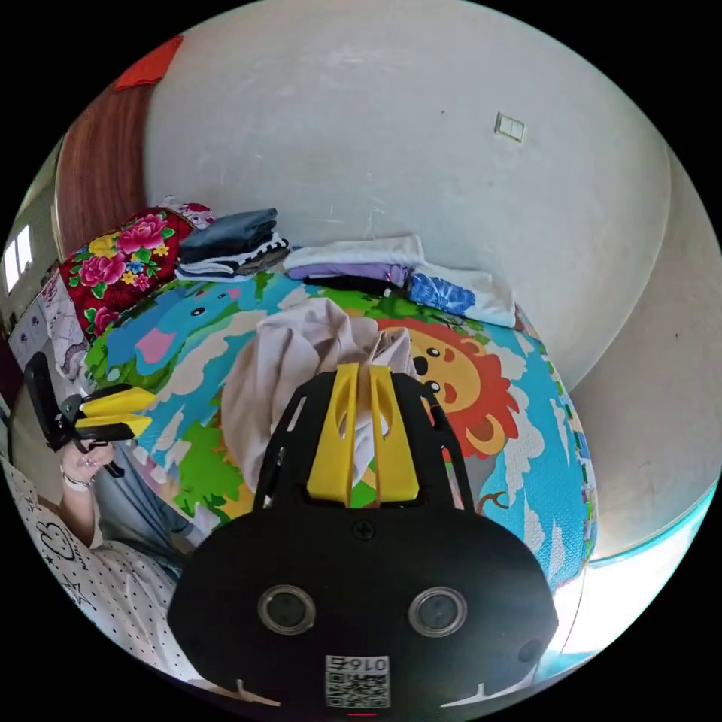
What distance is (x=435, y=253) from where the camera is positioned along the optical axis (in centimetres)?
102.1

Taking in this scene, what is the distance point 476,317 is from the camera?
77.7cm

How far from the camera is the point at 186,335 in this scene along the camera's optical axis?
21.91 inches

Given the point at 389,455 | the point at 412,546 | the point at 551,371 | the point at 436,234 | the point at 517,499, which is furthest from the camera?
the point at 436,234

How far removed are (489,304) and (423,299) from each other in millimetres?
295

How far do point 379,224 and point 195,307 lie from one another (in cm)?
96.9

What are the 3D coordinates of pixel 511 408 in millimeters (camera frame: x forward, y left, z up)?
(485, -401, -108)

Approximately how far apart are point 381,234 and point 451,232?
1.227 feet

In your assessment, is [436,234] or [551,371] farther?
[436,234]

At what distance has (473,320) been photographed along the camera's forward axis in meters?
0.790

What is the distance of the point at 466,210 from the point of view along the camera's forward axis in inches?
32.42

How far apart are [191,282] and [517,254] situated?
1.731m

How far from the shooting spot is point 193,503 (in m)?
0.261

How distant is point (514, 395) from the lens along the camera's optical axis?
51.8 centimetres

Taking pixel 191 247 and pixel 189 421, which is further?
pixel 191 247

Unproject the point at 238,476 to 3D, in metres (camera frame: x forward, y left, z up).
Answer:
(0.315, 0.228, -0.195)

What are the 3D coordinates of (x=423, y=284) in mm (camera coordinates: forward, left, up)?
(789, -241, 335)

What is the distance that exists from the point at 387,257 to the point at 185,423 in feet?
2.746

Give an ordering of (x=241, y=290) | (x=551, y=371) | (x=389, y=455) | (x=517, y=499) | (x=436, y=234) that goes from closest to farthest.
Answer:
(x=389, y=455), (x=517, y=499), (x=551, y=371), (x=241, y=290), (x=436, y=234)

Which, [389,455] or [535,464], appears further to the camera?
[535,464]

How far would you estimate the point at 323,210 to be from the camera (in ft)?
3.151

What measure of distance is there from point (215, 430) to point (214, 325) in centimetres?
41.6

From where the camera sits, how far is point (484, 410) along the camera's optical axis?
0.477 metres
